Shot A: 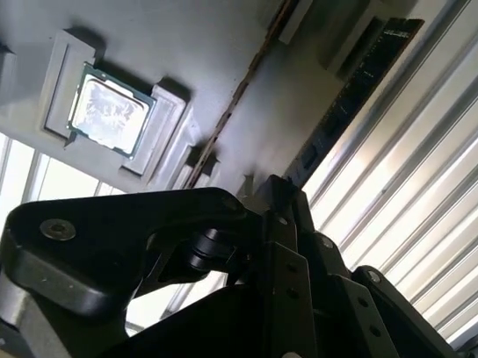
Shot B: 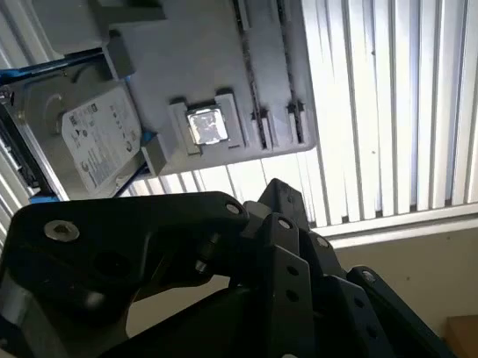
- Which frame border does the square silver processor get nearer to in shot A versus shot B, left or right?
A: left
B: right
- A
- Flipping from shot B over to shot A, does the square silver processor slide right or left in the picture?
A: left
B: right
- A
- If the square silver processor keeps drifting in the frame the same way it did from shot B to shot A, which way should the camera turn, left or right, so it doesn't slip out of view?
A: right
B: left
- B
